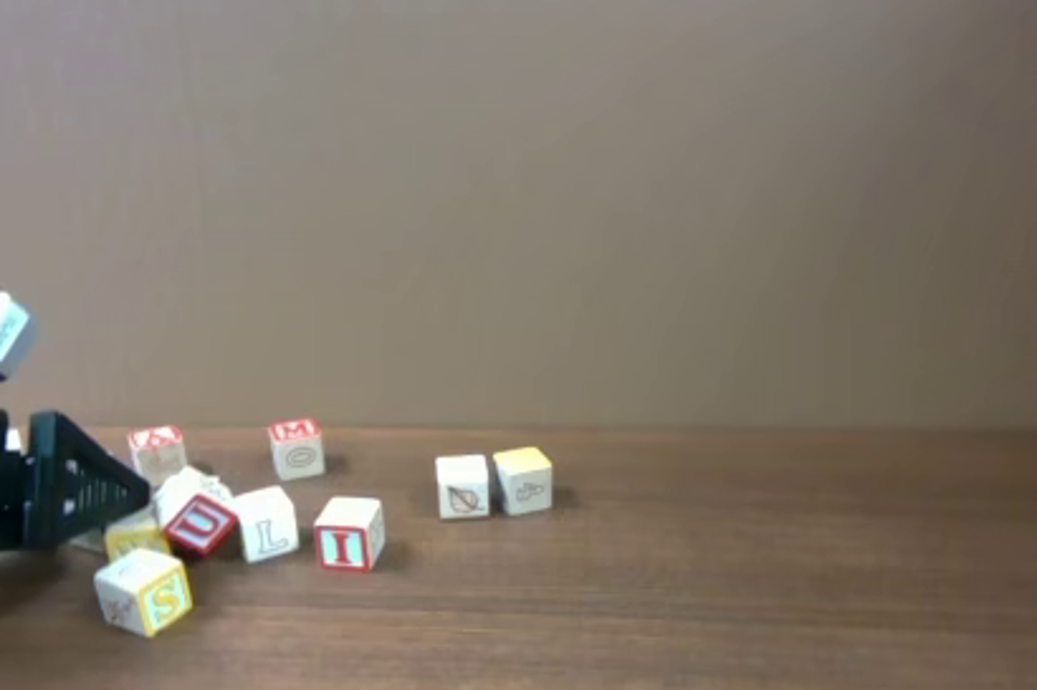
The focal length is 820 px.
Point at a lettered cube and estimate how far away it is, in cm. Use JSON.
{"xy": [142, 585], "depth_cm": 39.2}
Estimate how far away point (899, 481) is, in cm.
56.2
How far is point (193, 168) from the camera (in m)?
0.556
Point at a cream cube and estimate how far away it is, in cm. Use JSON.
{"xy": [461, 468], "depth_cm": 50.5}
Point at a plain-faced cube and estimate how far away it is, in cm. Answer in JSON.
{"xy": [524, 468], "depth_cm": 50.6}
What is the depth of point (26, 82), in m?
0.532
